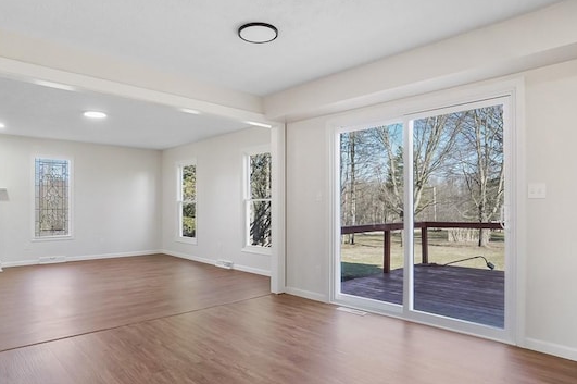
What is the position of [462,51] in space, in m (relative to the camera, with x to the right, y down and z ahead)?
(1.40, -1.13, 3.13)

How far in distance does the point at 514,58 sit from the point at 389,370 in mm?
2446

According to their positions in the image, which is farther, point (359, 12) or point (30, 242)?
point (30, 242)

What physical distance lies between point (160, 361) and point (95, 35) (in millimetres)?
2599

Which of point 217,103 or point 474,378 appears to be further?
point 217,103

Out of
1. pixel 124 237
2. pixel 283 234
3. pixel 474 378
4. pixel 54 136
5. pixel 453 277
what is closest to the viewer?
pixel 474 378

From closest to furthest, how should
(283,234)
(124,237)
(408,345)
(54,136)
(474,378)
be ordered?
(474,378) < (408,345) < (283,234) < (54,136) < (124,237)

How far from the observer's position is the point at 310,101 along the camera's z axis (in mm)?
4270

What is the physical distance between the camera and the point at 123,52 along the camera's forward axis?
130 inches

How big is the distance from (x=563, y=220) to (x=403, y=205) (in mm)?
1331

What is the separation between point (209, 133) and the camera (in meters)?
6.78

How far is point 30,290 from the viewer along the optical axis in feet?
15.7

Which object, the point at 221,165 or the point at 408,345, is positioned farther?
the point at 221,165

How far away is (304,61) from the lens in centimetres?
363

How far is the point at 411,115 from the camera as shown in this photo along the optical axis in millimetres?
3846

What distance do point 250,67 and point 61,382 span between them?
307 cm

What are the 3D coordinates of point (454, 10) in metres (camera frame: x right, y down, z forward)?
(1.17, -1.28, 2.73)

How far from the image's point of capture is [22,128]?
6.15 m

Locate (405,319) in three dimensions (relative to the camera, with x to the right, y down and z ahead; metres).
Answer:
(1.17, 1.28, 3.80)

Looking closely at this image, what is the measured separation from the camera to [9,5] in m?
2.49

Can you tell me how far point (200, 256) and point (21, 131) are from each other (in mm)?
3931

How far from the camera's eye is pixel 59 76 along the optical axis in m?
3.06

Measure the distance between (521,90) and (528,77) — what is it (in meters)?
0.11
